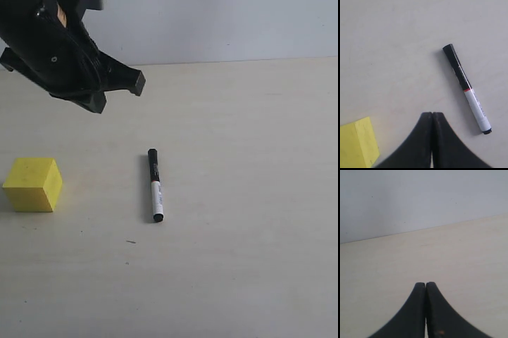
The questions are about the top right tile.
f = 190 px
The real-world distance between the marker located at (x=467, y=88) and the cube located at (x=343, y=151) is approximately 186 millimetres.
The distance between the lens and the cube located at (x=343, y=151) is 239 millimetres.
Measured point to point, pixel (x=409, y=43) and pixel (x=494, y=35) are 135 millimetres apart.
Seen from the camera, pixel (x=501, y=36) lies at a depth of 295 millimetres.
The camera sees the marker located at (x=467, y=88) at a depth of 286 millimetres.
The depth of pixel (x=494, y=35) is 296 millimetres.
